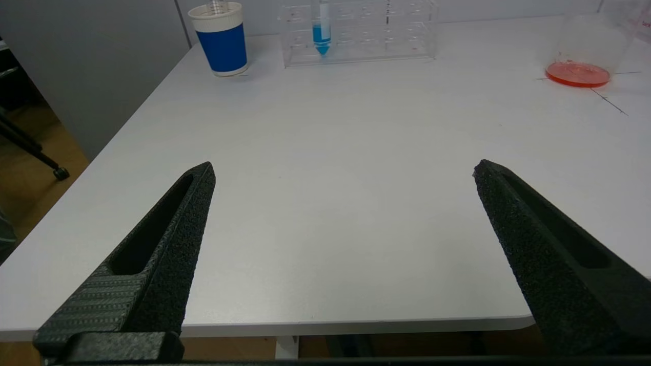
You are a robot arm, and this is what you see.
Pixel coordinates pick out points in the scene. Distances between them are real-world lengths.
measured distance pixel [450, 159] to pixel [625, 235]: 0.14 m.
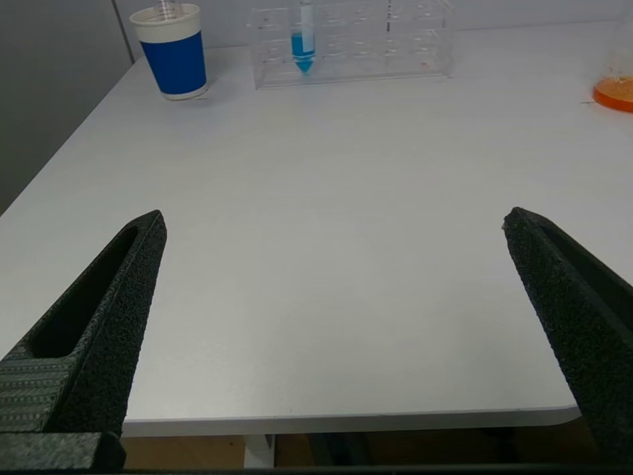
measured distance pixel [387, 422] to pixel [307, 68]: 0.43 m.
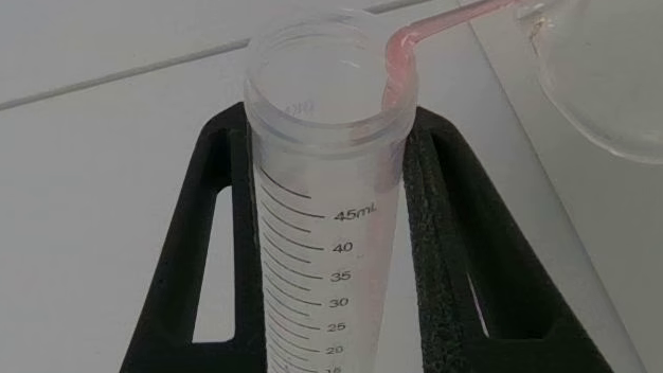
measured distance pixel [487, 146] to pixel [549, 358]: 0.32 m.
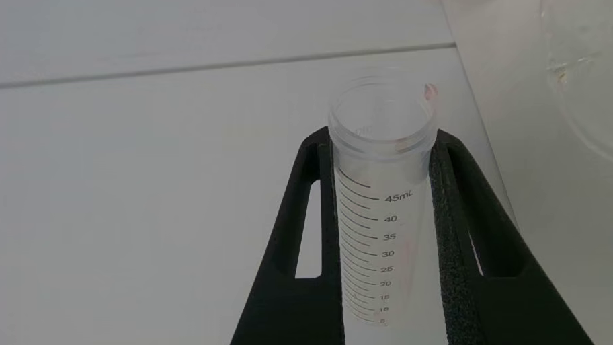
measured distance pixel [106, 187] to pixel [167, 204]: 0.05 m.
